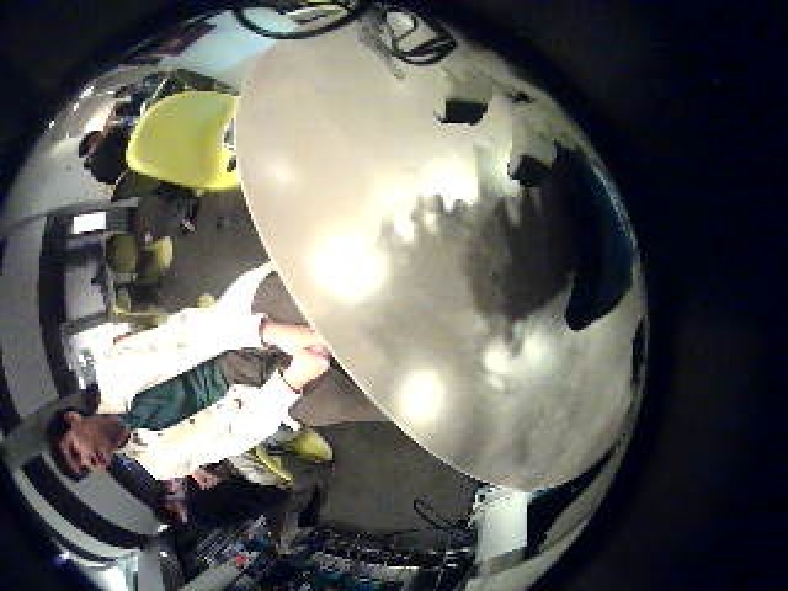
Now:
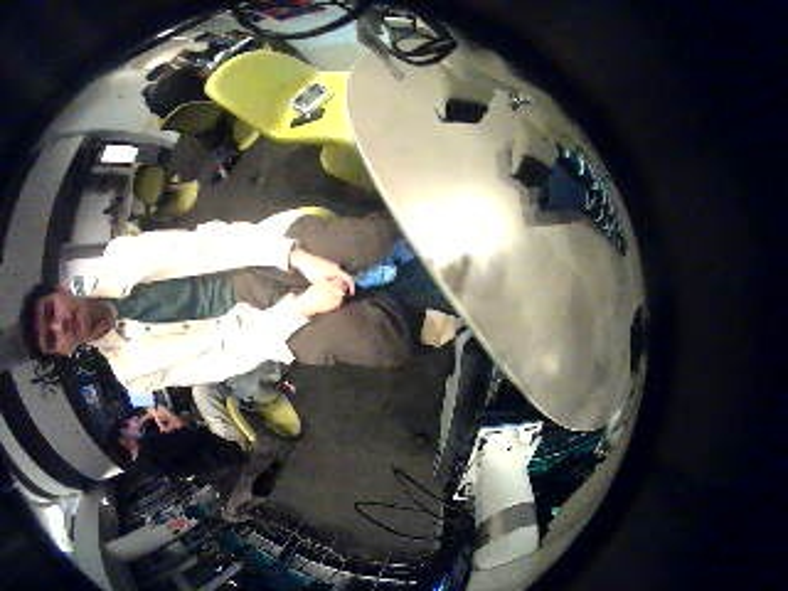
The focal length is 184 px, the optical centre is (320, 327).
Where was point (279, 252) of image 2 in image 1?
[251, 332]
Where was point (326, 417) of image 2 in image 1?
[354, 438]
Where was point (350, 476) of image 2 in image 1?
[392, 484]
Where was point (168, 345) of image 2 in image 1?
[182, 444]
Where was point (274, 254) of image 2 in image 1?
[247, 335]
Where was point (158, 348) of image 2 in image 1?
[175, 449]
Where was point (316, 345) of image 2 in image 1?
[318, 411]
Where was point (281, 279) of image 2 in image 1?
[263, 354]
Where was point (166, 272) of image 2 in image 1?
[155, 378]
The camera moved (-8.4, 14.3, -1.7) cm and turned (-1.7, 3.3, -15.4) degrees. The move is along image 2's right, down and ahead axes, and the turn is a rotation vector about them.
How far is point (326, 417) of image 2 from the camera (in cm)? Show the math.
In image 1: (354, 438)
Lens distortion: too large to triangulate
Depth by eye ≈ 121.6 cm
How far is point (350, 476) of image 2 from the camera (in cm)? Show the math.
In image 1: (392, 484)
Lens distortion: too large to triangulate
Depth by eye ≈ 119.6 cm
